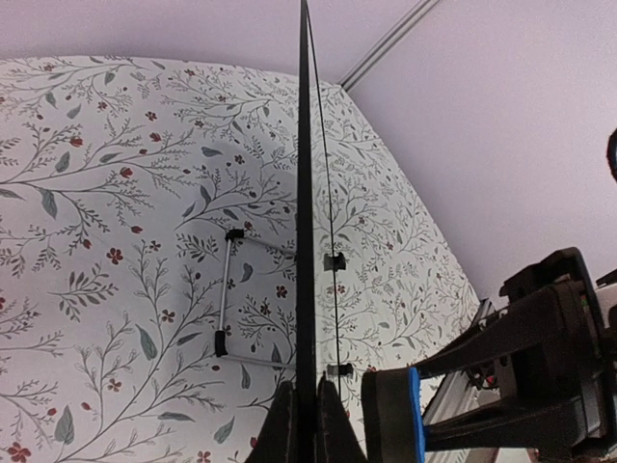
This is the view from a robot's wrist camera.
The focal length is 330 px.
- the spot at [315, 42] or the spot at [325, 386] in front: The spot at [325, 386]
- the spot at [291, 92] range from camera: 67 cm
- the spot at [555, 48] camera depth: 53 cm
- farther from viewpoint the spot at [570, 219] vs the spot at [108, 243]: The spot at [570, 219]
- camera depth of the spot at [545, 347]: 11 cm
